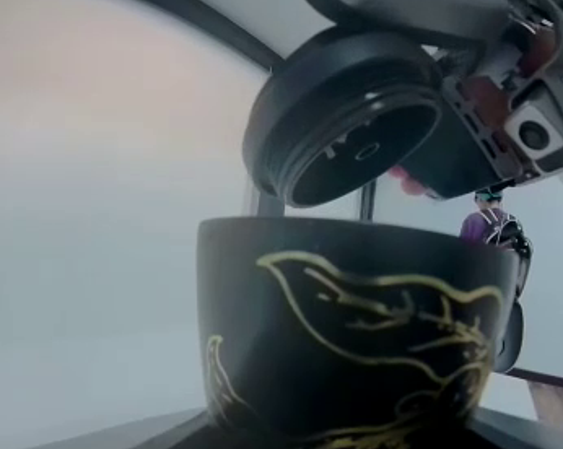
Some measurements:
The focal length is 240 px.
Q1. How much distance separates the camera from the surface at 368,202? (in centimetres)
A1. 171.5 centimetres

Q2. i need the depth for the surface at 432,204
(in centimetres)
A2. 223.1 centimetres

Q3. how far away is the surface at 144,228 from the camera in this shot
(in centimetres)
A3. 75.4 centimetres

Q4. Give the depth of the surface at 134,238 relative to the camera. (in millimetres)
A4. 731 millimetres

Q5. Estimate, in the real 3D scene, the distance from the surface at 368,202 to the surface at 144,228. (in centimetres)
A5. 143.1 centimetres

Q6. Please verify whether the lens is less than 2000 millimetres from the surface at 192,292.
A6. yes

